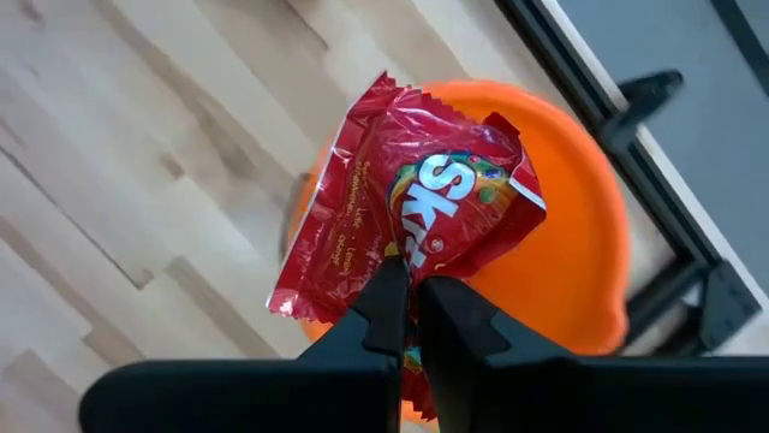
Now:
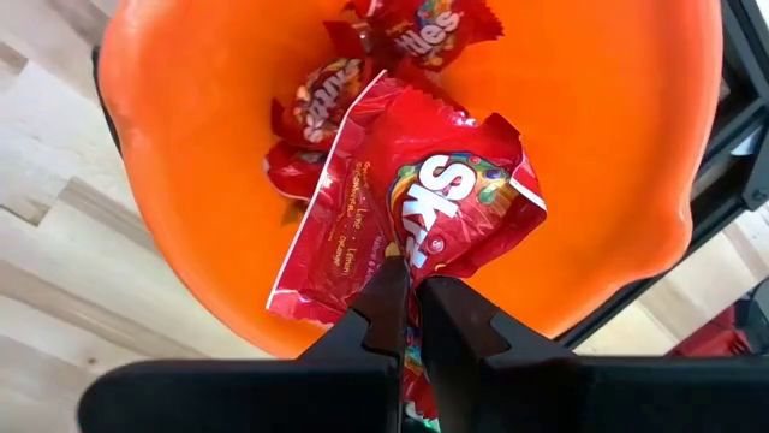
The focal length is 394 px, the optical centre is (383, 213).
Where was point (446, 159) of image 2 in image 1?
moved
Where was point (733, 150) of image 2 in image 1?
[683, 298]
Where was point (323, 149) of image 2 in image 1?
hidden
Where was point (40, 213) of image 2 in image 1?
[146, 280]
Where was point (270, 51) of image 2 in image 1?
hidden
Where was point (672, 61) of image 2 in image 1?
[601, 218]
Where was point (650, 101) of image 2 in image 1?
[593, 240]
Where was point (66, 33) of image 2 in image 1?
[216, 161]
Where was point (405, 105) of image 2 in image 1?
moved
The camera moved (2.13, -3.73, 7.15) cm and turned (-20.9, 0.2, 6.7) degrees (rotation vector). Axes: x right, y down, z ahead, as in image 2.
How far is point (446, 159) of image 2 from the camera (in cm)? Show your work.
In image 1: it moved, so can't triangulate
Estimated depth ≈ 10.5 cm
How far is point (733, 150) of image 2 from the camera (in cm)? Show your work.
In image 1: (683, 298)
Lens distortion: small
With the camera's turn undone = (683, 298) rotated by (20.9, -0.2, -6.7) degrees = (682, 117)
Disparity in x = 682 - 733 = -51 px
Pixels from centre = 682 - 383 = 299 px
Depth = (focal length × move right - pixels from centre × move ahead) / disparity = (394 × 2.13 - 299 × 7.15) / (-51) = (839.22 - 2137.85) / (-51) = -1298.63 / (-51) = 25.5 cm
